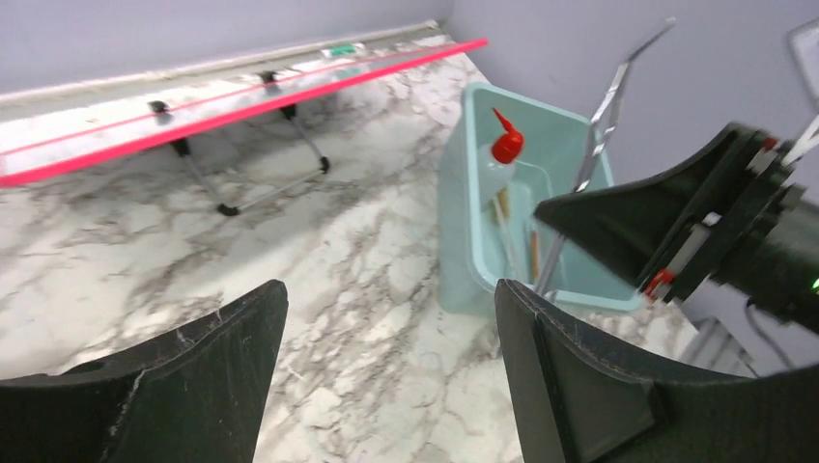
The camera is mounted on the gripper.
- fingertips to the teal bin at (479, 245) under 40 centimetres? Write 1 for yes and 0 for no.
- 1
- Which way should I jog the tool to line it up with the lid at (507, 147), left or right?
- right
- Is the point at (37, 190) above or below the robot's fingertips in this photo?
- above
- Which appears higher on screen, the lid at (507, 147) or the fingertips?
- the lid at (507, 147)
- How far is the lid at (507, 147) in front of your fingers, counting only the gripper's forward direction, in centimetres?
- 33.0 centimetres
